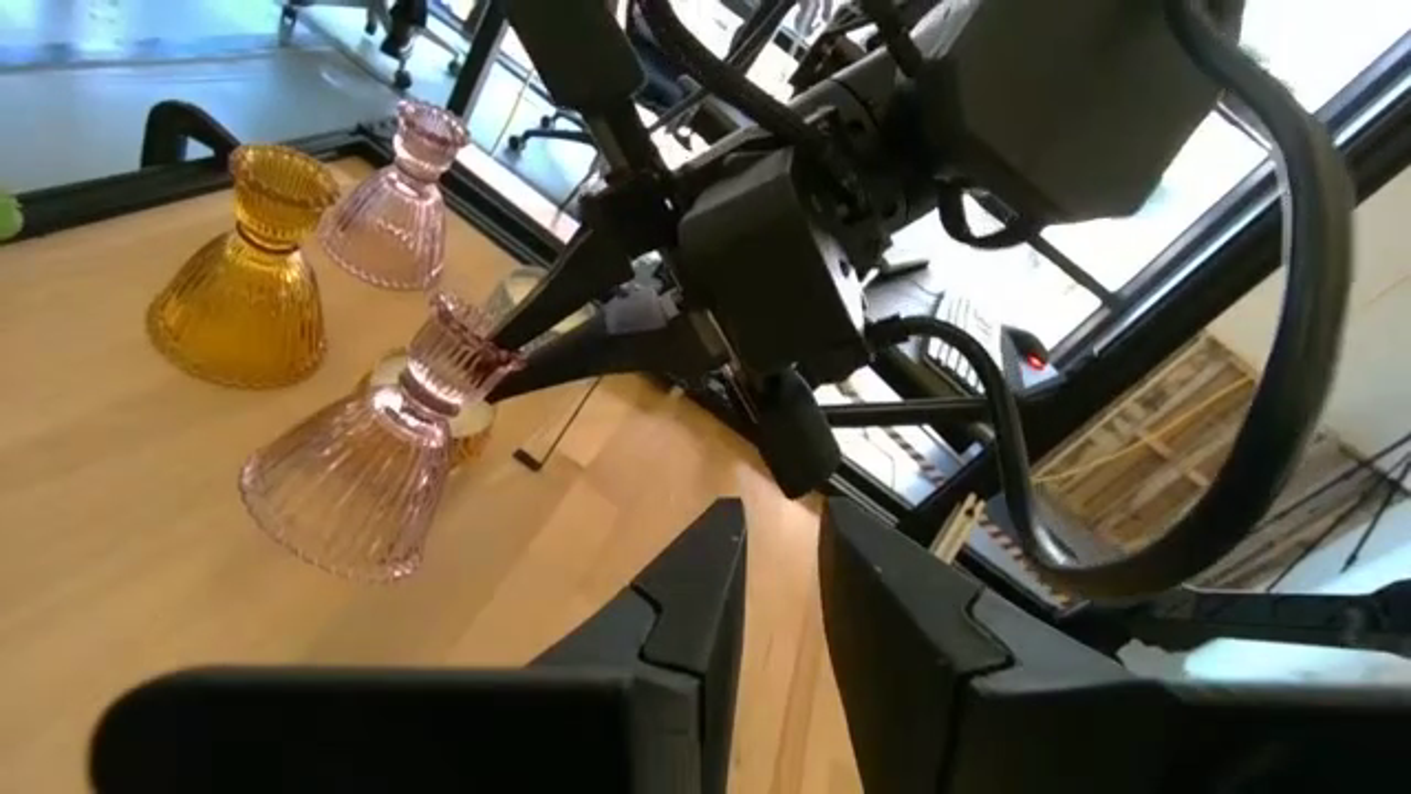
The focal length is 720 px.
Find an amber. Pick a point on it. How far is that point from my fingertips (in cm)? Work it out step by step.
Where the fingertips would meet: pixel (778, 529), depth ≈ 11.0 cm
Amber: pixel (237, 309), depth ≈ 29.6 cm
Forward = object depth - fingertip depth = 29.6 - 11.0 = 18.6 cm
Right of the fingertips ≈ -20.9 cm
Down from the fingertips ≈ -5.9 cm
Total distance = √(forward² + right² + down²) = √(18.6² + (-20.9)² + (-5.9)²) = 28.6 cm
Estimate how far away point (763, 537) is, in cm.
68.9
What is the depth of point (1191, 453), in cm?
335.9
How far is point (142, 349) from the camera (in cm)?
29.3
